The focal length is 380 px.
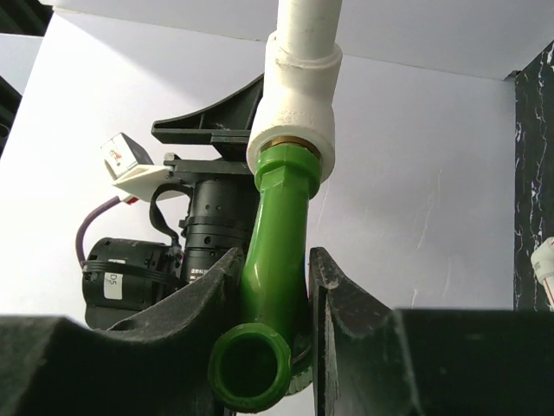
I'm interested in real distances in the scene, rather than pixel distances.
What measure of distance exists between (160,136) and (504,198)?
629 millimetres

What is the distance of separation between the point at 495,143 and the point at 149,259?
0.70 meters

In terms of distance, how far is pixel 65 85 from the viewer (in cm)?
75.9

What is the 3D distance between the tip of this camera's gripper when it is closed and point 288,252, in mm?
27

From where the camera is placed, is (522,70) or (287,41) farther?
(522,70)

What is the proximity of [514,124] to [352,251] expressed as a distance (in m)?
0.38

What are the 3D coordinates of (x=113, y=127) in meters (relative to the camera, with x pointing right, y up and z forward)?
(-0.312, 0.154, 0.735)

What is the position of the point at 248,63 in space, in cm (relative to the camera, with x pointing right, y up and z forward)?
(-5.6, 29.1, 76.4)

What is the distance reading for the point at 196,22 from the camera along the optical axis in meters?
0.76

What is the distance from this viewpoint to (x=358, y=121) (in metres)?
0.72

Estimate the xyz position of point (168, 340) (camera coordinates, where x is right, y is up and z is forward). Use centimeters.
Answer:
(-1.9, -2.3, 6.6)

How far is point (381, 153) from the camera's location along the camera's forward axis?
706 millimetres

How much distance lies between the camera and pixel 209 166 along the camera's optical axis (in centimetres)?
28.6

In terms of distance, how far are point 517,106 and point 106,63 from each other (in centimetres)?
79.6

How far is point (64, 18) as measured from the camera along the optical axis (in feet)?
2.62

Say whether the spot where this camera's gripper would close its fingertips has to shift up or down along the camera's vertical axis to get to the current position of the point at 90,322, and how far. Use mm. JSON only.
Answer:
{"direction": "down", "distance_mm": 65}

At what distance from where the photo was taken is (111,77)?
2.497 feet

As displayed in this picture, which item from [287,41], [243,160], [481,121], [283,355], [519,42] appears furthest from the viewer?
[481,121]

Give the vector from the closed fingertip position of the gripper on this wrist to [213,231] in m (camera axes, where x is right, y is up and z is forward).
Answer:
(-0.046, 0.002, 0.130)

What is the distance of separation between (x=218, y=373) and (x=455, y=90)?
79.7 cm

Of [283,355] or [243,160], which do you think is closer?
[283,355]

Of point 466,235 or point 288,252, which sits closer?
point 288,252

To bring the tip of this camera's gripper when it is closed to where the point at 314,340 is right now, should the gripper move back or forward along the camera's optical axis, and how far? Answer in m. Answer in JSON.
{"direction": "back", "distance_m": 0.046}

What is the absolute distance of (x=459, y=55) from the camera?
696 mm

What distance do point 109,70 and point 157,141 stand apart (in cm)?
19.2

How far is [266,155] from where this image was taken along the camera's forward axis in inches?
5.88

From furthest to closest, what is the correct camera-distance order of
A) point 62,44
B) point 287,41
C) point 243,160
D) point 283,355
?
point 62,44 > point 243,160 > point 287,41 > point 283,355
